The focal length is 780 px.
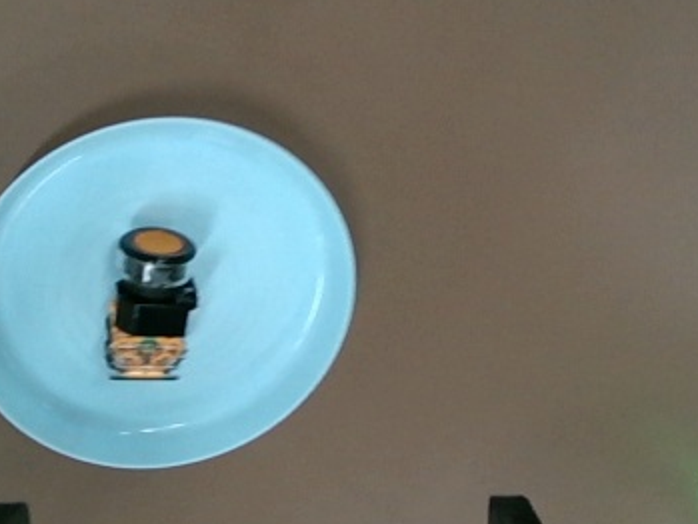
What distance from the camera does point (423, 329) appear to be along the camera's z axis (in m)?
0.445

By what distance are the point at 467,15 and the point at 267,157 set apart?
0.120 meters

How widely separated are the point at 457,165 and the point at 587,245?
0.345 ft

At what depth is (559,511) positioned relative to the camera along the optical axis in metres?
0.551

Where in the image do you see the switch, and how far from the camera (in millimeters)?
(153, 305), 349 millimeters

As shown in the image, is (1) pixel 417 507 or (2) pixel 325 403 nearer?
(2) pixel 325 403

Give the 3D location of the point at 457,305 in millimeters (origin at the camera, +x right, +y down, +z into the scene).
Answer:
(61, 24, 446)

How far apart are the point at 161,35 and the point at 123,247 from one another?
96 millimetres

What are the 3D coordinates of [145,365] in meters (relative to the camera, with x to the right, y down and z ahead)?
(-0.097, 0.049, 0.366)

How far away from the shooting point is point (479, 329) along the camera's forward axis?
1.504 ft

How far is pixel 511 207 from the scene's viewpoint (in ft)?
1.410

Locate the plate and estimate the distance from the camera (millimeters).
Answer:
(39, 335), 368 millimeters

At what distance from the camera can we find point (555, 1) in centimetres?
38.6

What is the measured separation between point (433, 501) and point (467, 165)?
8.91 inches

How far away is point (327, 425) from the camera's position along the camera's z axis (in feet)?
1.485

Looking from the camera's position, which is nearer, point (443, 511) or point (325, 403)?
point (325, 403)

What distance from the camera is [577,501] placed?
55.3cm

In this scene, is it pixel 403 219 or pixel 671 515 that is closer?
pixel 403 219

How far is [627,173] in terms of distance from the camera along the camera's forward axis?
1.463 feet
